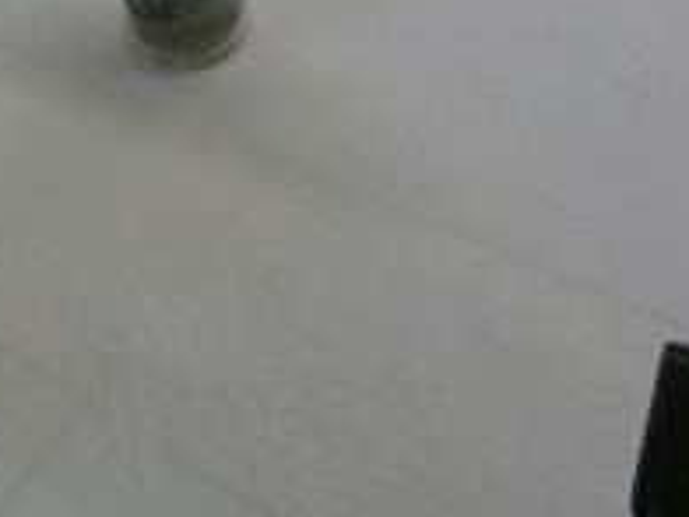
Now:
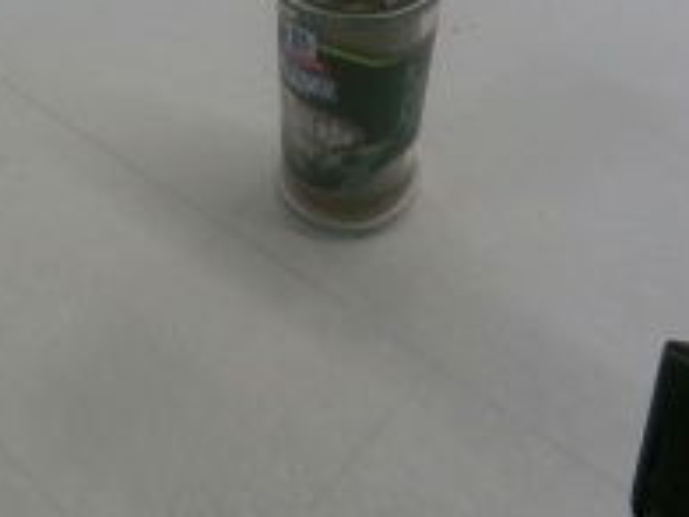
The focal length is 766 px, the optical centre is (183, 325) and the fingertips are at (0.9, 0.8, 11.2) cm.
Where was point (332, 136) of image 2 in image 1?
out of view
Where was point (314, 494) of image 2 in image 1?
[183, 270]
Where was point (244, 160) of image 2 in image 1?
[94, 21]
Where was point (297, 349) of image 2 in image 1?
[157, 164]
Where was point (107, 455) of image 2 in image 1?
out of view
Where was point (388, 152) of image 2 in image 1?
out of view
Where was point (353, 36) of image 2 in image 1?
out of view
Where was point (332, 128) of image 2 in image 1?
out of view
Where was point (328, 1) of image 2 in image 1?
out of view
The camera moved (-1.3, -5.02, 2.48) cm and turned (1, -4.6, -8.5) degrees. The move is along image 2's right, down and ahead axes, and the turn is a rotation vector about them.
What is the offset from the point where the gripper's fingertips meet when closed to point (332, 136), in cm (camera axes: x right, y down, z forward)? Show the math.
In image 1: out of view, so can't triangulate
Depth ≈ 19.2 cm
Right of the camera = (x - centre x) × depth / focal length = (332 - 183) × 19.2 / 766 = 3.7 cm
Down from the camera = (y - centre y) × depth / focal length = (136 - 325) × 19.2 / 766 = -4.7 cm
Offset = (right, down, depth) - fingertips = (3.7, -4.7, 19.2) - (0.9, 0.8, 11.2) = (2.8, -5.5, 8.0) cm
Is that point where the fingertips would close? no
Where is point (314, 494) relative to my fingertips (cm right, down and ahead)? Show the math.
In image 1: (183, 270)
Lens distortion: small
Corrected for the turn = (183, 270) rotated by (-1, 4.6, 8.5) degrees = (252, 288)
Parallax in y = 288 - 494 = -206 px
Pixels from centre = 288 - 325 = -37 px
Depth = (focal length × move down - pixels from centre × move ahead) / parallax = (766 × (-5.02) - (-37) × 2.48) / (-206) = (-3845.32 - (-91.76)) / (-206) = -3753.56 / (-206) = 18.2 cm
Right of the camera = (x - centre x) × depth / focal length = (314 - 183) × 18.2 / 766 = 3.1 cm
Down from the camera = (y - centre y) × depth / focal length = (494 - 325) × 18.2 / 766 = 4.0 cm
Offset = (right, down, depth) - fingertips = (3.1, 4.0, 18.2) - (0.9, 0.8, 11.2) = (2.2, 3.2, 7.0) cm
Is that point where the fingertips would close? no
